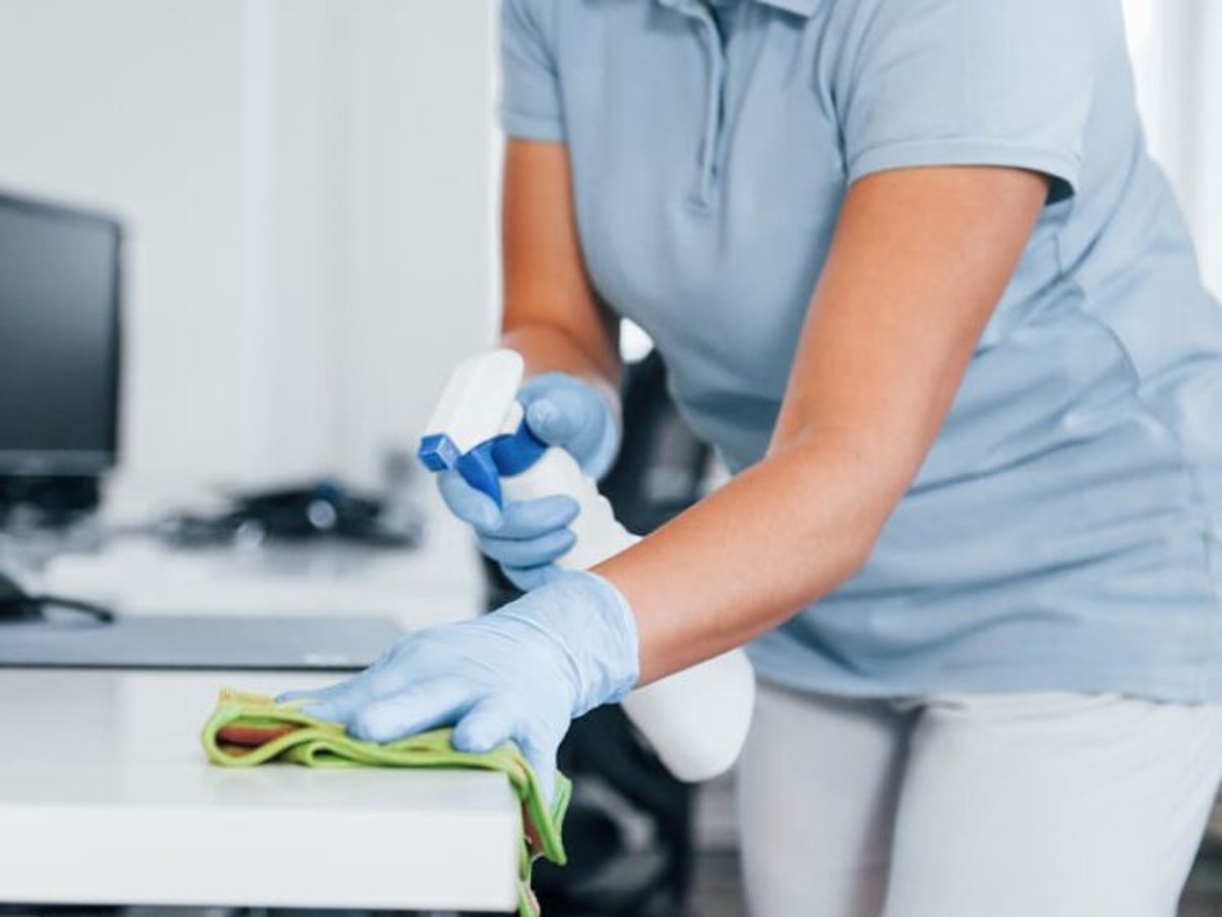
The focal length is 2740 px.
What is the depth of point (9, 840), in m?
1.232
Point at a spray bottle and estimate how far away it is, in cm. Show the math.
Position in the image: (542, 470)
Opposite edges: (452, 372), (735, 760)
Apparent size = sqrt((735 - 452)^2 + (760 - 372)^2) = 480 px
Real size ≈ 28.1 cm
Depth = focal length * real size / apparent size = 2740 * 28.1 / 480 = 160.4 cm
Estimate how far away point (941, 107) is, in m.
1.562
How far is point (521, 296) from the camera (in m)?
1.992
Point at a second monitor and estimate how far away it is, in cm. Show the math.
Position in the image: (33, 340)
Opposite edges: (27, 475), (36, 202)
Apparent size = sqrt((36 - 27)^2 + (475 - 202)^2) = 273 px
Real size ≈ 32.4 cm
Depth = focal length * real size / apparent size = 2740 * 32.4 / 273 = 325.2 cm
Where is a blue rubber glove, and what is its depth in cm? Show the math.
Position in the image: (498, 674)
Opposite edges: (309, 714), (636, 636)
Apparent size = sqrt((636 - 309)^2 + (714 - 636)^2) = 336 px
Real size ≈ 16.6 cm
Depth = focal length * real size / apparent size = 2740 * 16.6 / 336 = 135.4 cm
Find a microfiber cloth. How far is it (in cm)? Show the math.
Position in the image: (337, 748)
Opposite edges: (214, 710), (560, 825)
Apparent size = sqrt((560 - 214)^2 + (825 - 710)^2) = 365 px
Real size ≈ 17.4 cm
Depth = focal length * real size / apparent size = 2740 * 17.4 / 365 = 130.6 cm
